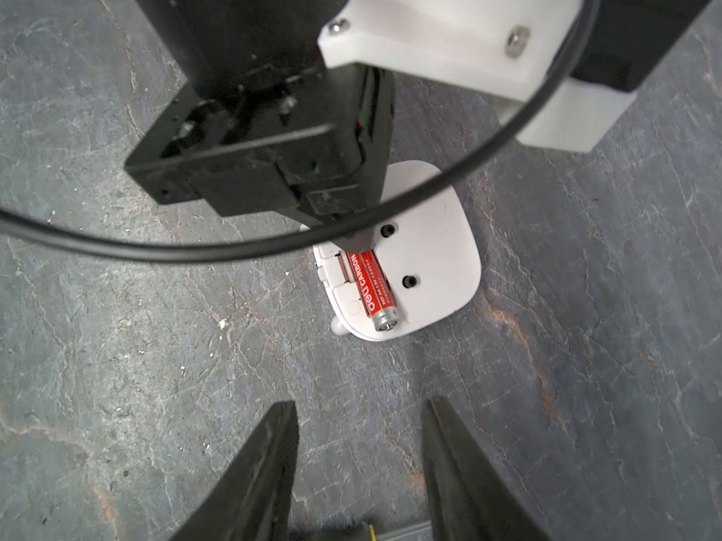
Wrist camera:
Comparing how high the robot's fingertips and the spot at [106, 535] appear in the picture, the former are higher.
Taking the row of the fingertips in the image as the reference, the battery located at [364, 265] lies above it.
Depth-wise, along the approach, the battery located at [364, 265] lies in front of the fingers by 10 cm.
